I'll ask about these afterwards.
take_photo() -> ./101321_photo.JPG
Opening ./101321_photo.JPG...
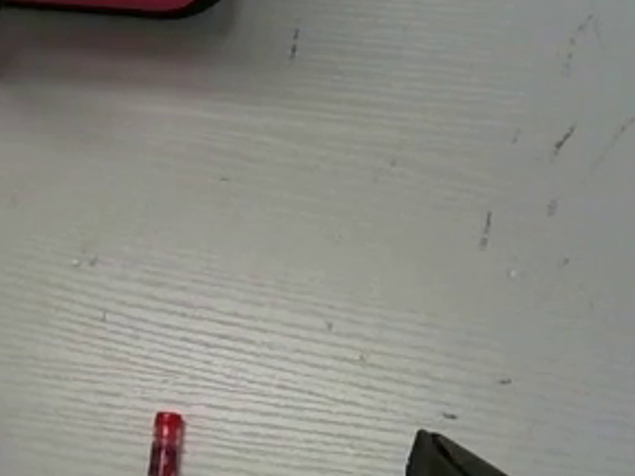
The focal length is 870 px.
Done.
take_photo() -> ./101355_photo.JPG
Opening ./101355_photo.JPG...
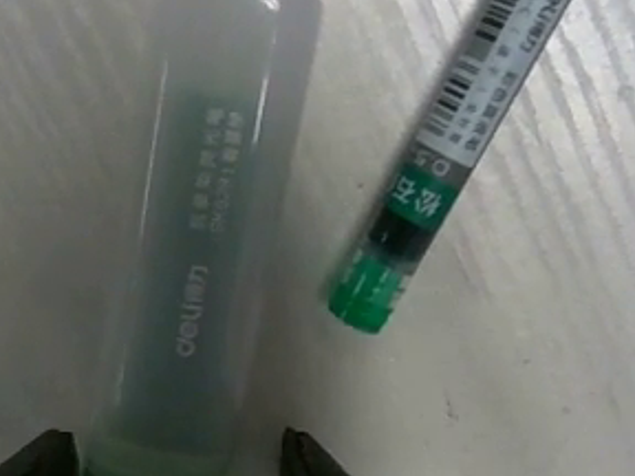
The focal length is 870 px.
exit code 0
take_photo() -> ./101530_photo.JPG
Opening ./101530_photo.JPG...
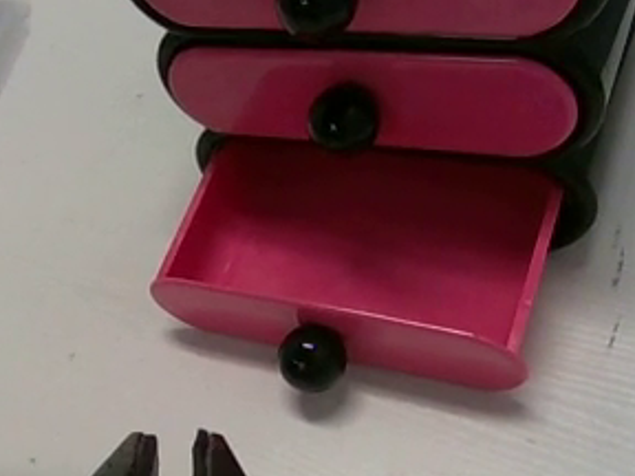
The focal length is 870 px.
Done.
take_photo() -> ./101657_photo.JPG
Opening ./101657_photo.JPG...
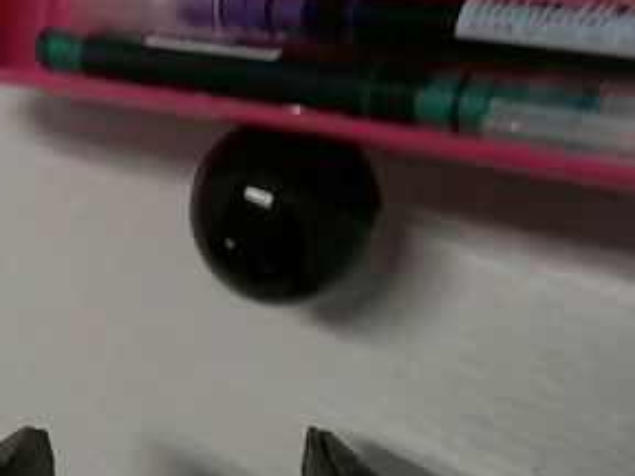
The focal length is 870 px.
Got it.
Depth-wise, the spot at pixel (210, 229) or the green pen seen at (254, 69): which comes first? spot at pixel (210, 229)
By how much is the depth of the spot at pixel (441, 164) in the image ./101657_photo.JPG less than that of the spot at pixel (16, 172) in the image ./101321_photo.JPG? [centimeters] 17.5
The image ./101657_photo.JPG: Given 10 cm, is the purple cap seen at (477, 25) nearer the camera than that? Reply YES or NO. NO.
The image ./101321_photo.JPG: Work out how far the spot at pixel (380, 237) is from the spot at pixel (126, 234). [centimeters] 9.3
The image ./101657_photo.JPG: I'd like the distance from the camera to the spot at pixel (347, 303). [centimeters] 16.1
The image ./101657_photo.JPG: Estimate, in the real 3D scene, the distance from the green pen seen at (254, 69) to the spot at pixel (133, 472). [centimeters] 8.7
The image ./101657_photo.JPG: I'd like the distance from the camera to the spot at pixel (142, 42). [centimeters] 17.2
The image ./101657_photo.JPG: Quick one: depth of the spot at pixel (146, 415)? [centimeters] 17.9
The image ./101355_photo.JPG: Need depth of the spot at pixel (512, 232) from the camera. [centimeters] 14.0
